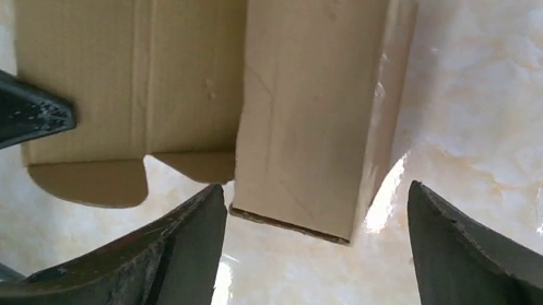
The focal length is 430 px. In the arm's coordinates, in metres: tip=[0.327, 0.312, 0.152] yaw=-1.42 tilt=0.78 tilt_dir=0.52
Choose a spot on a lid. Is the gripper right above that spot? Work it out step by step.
Lid: pixel (90, 55)
Where the gripper would land: (346, 170)
Error right in the picture ≈ -0.131 m
Error up in the picture ≈ 0.048 m
Picture right, in the arm's axes = (cos(yaw), sin(yaw)) = (cos(-1.42), sin(-1.42)) = (0.150, -0.989)
Picture up, in the arm's axes = (-sin(yaw), cos(yaw)) = (0.989, 0.150)
Move = error right × picture right + error up × picture up = -0.131 × (0.150, -0.989) + 0.048 × (0.989, 0.150) = (0.028, 0.137) m
New position = tip + move = (0.327, 0.312) + (0.028, 0.137) = (0.355, 0.449) m
Length of the move = √(0.028² + 0.137²) = 0.140 m
Lined up (within 0.02 m)? 0.140 ≥ 0.02, so no
